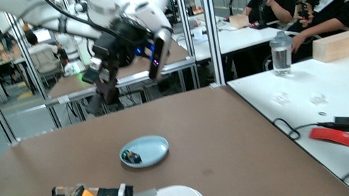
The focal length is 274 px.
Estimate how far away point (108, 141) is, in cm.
118.1
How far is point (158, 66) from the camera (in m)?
0.514
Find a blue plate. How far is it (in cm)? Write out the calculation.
Position in the image: (144, 151)
Opposite edges: (119, 158), (169, 145)
Size in pixels = √((169 − 119)² + (158 − 145)²) = 52 px
Real size ≈ 18.4 cm
Depth = focal length × real size / size in pixels = 274 × 18.4 / 52 = 97.0 cm
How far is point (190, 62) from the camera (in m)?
2.026
